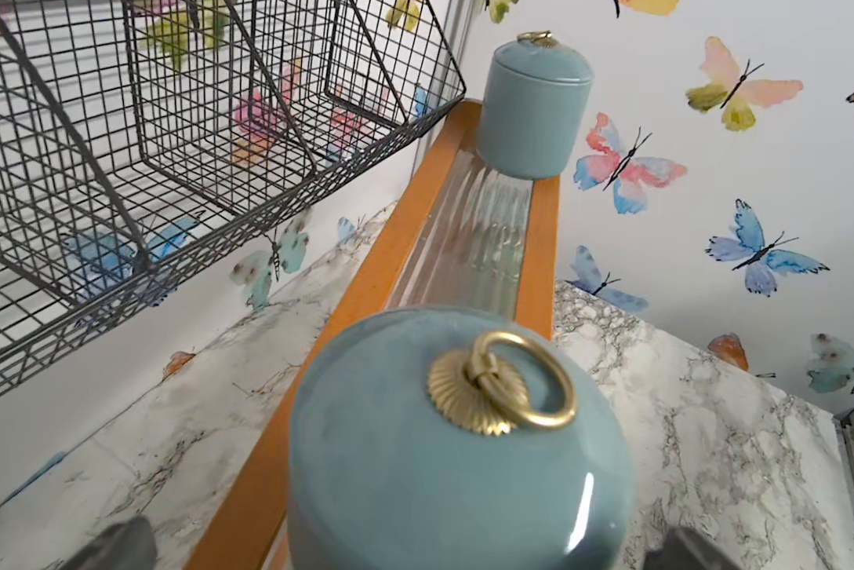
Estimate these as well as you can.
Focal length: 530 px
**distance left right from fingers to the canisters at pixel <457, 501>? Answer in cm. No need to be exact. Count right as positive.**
1

